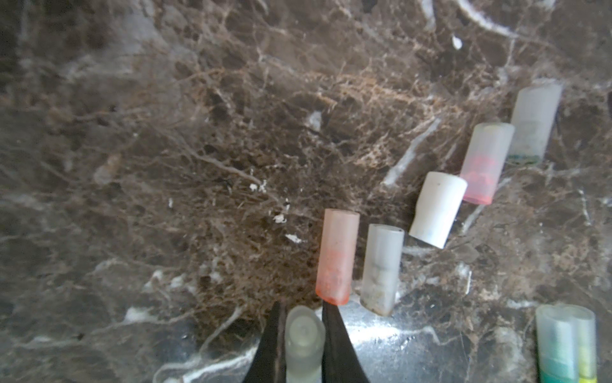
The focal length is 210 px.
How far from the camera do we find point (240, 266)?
0.094 metres

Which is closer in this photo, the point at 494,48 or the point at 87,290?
the point at 87,290

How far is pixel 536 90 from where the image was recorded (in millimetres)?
108

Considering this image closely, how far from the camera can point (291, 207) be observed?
0.096m

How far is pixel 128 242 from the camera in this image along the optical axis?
84 mm

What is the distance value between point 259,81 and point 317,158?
0.039 m

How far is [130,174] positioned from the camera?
8.3 cm

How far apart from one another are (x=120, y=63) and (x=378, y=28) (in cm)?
10.7

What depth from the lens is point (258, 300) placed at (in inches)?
3.80

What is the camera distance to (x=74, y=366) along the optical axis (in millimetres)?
84

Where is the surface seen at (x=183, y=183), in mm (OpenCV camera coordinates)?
(-48, -3, 87)

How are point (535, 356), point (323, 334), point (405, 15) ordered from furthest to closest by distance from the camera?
point (535, 356), point (405, 15), point (323, 334)

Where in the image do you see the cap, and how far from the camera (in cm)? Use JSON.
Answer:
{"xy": [304, 341], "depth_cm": 7.0}

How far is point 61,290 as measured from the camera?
0.081m

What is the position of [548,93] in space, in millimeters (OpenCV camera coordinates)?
(122, -46, 106)

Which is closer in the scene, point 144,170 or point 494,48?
point 144,170

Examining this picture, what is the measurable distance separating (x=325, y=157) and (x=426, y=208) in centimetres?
5.2

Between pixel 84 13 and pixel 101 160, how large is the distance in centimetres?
4.9
